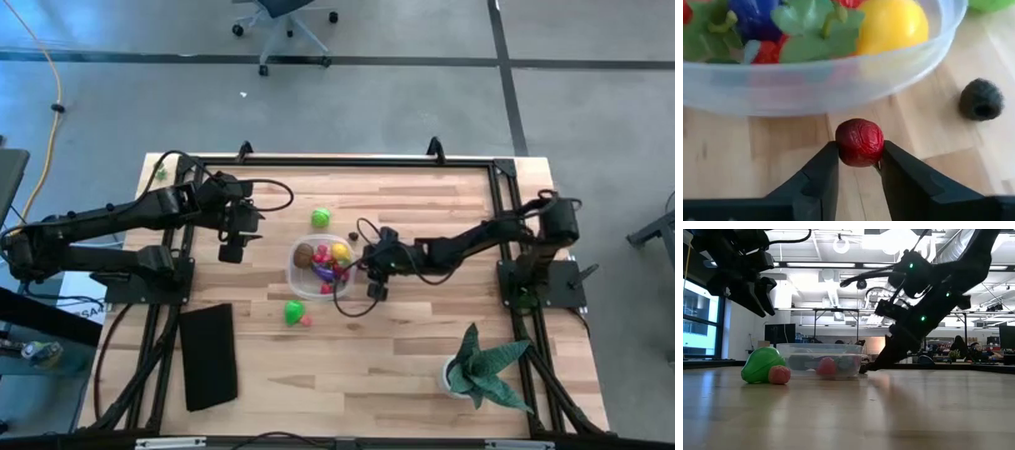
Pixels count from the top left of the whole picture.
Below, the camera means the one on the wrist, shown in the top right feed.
Checking: how far is the yellow lemon at (891, 22) from the small dark red round fruit at (859, 143)? Tell me briefly.
roughly 2.3 inches
Is the breadth of the small dark red round fruit at (859, 143) smaller than 0.4 inches?
No.
Give me the range from the camera to the small dark red round fruit at (859, 143). Answer in a sentence.
Its depth is about 3.9 inches.
